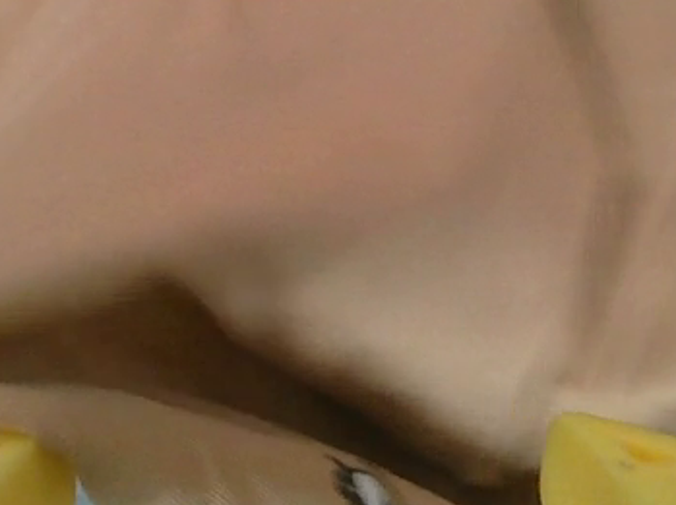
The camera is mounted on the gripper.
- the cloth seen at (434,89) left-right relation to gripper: right
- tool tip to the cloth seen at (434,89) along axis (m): 0.11
